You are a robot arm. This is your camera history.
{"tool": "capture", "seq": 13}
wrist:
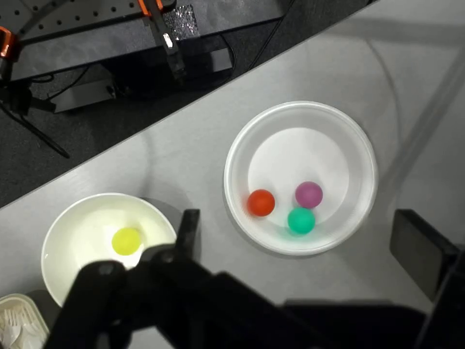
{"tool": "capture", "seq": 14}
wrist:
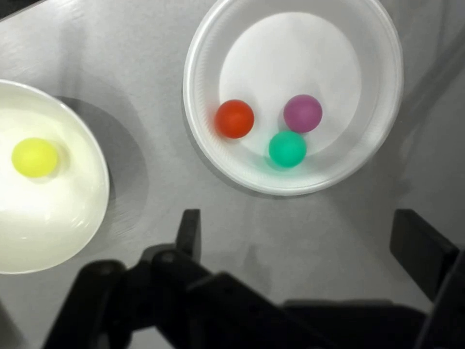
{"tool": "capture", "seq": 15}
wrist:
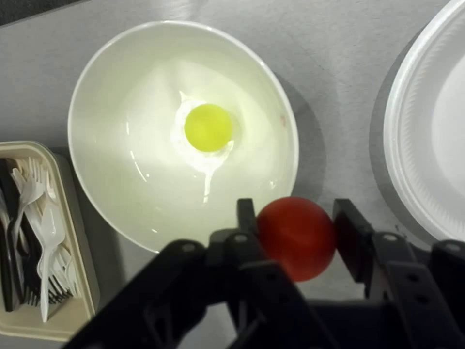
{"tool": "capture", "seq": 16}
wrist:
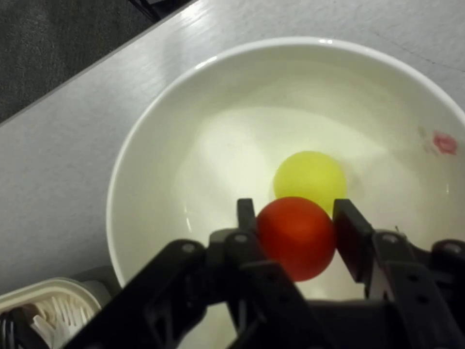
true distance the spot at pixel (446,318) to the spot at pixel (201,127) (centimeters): 15.7
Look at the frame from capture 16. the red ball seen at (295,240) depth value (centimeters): 15.1
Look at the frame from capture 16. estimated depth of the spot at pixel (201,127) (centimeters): 21.0
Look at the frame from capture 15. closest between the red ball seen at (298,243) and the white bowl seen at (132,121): red ball
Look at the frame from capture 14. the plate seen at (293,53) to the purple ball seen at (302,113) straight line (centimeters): 6.9
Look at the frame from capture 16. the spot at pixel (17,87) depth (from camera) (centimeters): 116.2
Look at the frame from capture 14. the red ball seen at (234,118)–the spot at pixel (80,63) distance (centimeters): 16.5
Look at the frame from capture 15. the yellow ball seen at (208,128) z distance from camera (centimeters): 28.6
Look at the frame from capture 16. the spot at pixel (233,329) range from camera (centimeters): 21.9
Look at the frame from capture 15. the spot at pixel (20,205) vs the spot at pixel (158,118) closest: spot at pixel (158,118)
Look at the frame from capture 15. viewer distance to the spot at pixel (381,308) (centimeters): 9.5
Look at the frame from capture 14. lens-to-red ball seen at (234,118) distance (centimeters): 35.3
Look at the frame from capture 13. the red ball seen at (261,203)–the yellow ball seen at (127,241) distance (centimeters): 19.6
